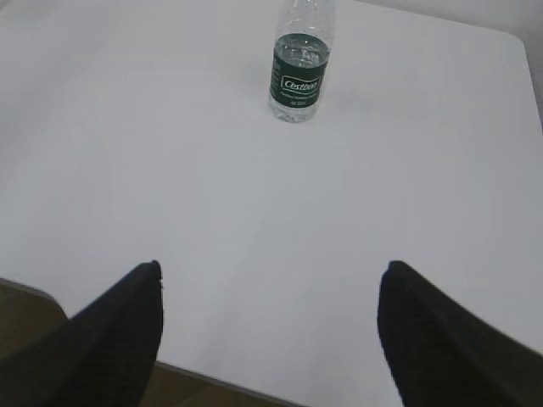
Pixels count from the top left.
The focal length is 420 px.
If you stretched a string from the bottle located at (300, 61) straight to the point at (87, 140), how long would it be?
~23.6 cm

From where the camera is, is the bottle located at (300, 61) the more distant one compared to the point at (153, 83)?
No.

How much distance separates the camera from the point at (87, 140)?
Estimated at 43.8 cm.

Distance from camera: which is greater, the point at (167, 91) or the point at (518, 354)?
I'd go with the point at (167, 91).

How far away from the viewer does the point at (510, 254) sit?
40.0 cm, roughly.

